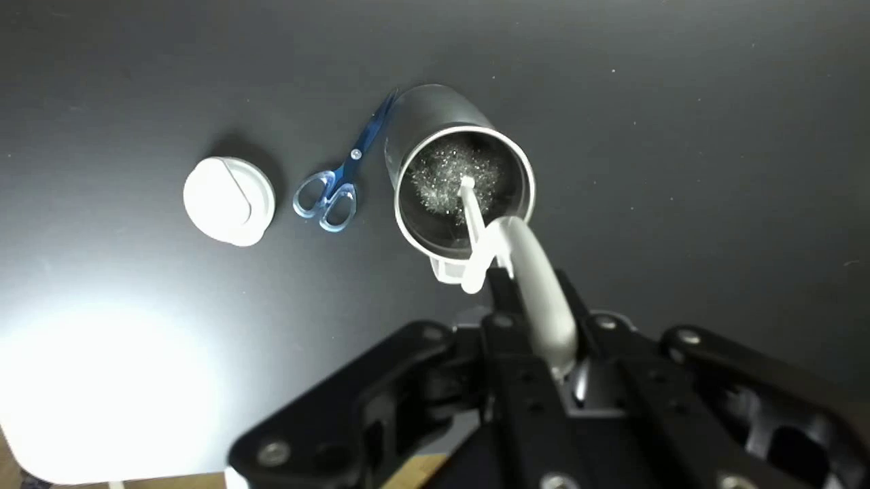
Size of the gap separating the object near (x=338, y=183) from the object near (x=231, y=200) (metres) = 0.021
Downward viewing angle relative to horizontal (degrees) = 66
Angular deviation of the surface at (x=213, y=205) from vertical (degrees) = 87
